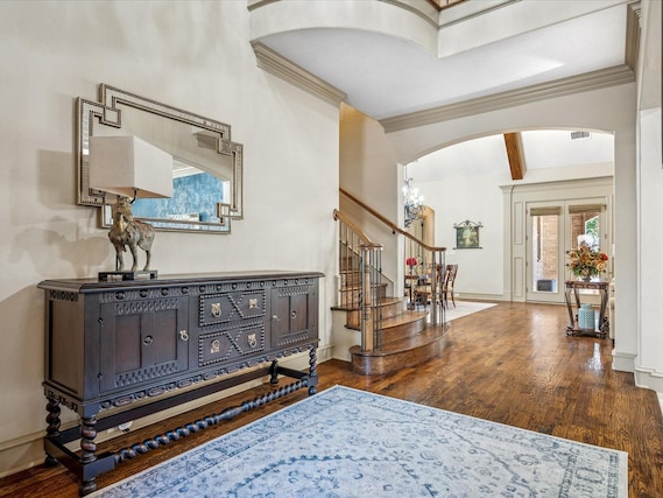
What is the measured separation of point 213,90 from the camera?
3214 mm

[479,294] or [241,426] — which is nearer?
[241,426]

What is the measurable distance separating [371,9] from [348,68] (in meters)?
0.73

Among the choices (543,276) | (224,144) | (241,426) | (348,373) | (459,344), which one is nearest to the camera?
(241,426)

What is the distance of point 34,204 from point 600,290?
253 inches

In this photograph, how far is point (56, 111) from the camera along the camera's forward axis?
231cm

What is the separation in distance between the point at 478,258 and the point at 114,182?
9310 mm

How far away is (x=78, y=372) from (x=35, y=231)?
0.85 m

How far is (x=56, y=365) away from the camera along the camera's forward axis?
215 centimetres

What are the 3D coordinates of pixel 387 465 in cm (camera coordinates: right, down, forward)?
(30, 117, 215)

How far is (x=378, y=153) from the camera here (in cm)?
583

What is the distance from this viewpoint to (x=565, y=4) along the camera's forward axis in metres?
3.21

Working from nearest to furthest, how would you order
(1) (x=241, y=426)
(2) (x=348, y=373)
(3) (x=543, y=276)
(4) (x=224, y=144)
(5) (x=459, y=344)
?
(1) (x=241, y=426) < (4) (x=224, y=144) < (2) (x=348, y=373) < (5) (x=459, y=344) < (3) (x=543, y=276)

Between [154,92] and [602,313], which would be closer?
[154,92]

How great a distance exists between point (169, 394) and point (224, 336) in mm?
693

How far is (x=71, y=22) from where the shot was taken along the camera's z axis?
93.2 inches

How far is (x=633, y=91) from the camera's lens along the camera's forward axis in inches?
158

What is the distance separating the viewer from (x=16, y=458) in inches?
85.2

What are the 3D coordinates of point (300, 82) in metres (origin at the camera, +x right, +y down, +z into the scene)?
(-0.32, -1.71, 4.09)

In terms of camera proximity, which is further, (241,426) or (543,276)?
(543,276)

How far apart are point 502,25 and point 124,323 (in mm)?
3784

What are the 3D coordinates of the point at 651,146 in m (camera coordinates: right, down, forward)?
(2.76, -0.88, 3.36)

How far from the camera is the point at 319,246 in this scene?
4.34 meters
